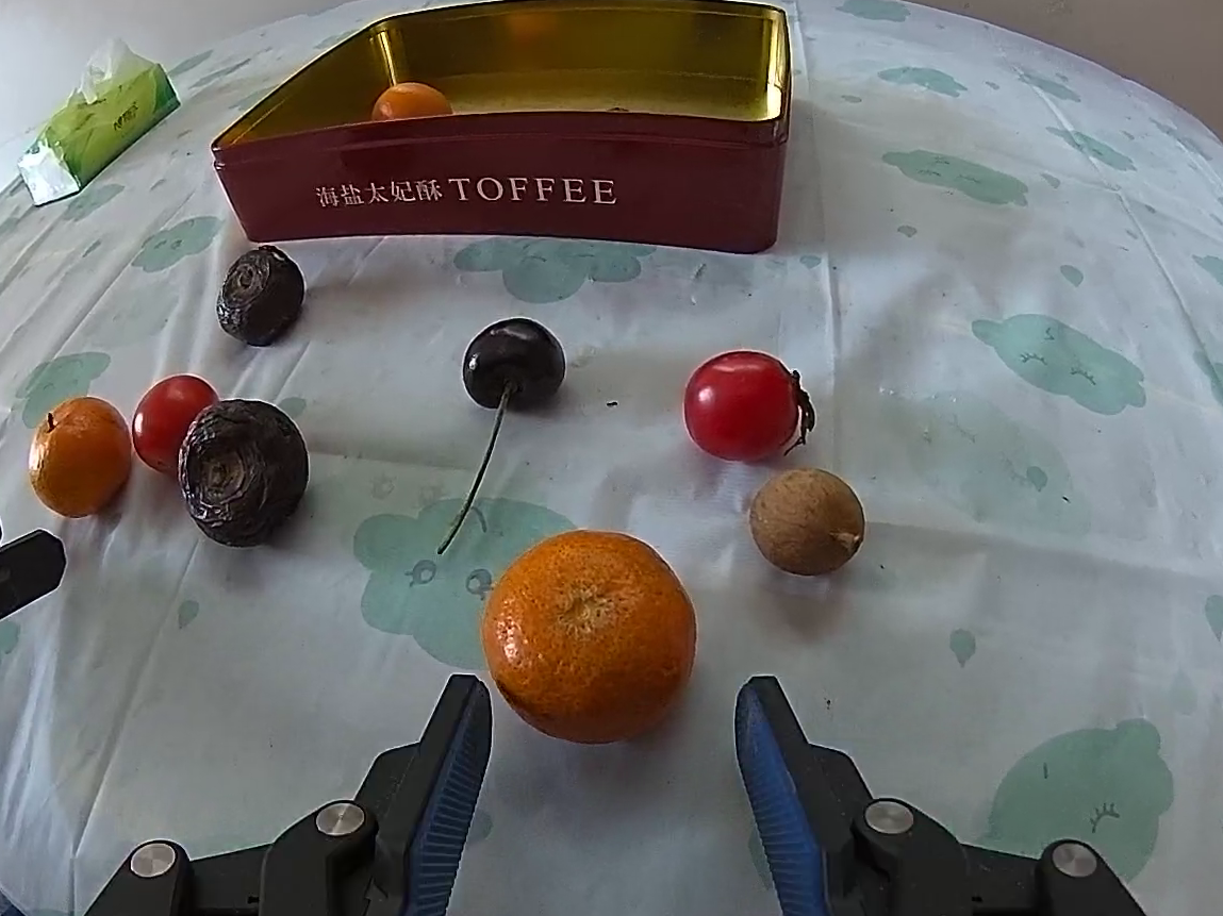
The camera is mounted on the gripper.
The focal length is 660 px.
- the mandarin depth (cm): 15.5
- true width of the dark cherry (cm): 2.8
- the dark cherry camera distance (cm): 16.7
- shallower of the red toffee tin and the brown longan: brown longan
